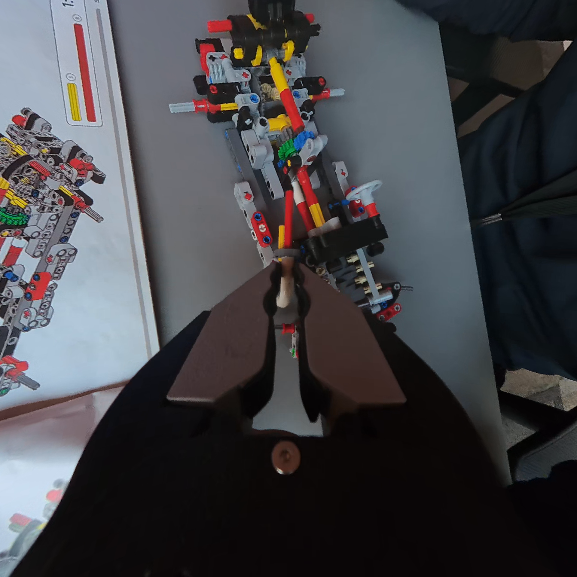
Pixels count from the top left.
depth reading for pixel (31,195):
13.5 centimeters.
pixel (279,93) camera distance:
14.7 centimeters.
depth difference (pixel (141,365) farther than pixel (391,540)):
10.5 centimeters.
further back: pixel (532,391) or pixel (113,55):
Pixel (532,391).
